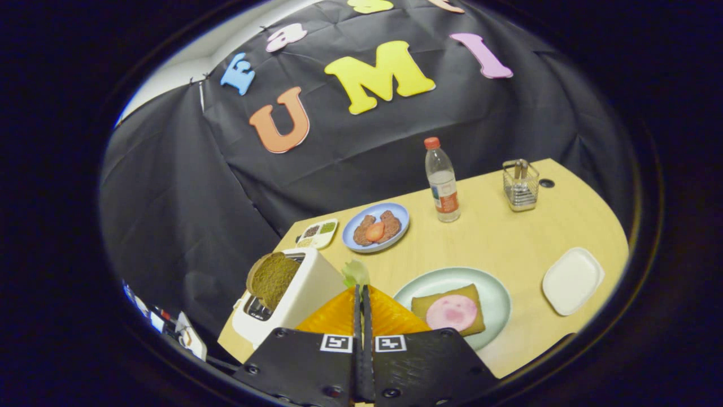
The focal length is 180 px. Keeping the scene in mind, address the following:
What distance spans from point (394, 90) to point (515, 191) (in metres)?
0.58

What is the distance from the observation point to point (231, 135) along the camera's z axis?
69.8 centimetres

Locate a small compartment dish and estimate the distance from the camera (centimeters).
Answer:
(318, 233), 62.8 centimeters

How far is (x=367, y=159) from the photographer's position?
733 millimetres

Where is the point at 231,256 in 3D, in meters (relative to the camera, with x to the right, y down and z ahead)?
(-0.731, 0.306, 0.739)

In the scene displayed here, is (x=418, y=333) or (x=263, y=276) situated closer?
(x=418, y=333)

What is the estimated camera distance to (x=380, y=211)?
1.973 feet

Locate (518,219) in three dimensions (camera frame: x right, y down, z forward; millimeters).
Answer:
(378, 35, 334)

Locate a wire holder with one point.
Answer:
(521,185)

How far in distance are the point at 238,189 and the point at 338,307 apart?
1028 millimetres

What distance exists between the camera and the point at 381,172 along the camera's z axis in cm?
75.4

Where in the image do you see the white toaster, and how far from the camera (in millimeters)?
[308,297], 210 millimeters

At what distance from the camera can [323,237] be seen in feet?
1.95

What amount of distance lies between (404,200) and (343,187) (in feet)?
1.00

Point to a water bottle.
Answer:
(442, 181)

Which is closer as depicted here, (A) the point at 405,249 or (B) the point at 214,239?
(A) the point at 405,249

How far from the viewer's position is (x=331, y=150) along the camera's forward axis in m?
0.73

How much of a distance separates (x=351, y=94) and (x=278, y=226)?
2.920 ft

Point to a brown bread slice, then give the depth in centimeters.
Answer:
(273, 278), 20.4 centimeters

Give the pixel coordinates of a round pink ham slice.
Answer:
[452, 312]

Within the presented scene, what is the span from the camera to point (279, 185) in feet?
2.77

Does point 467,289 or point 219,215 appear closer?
point 467,289

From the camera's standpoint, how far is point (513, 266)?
0.802ft
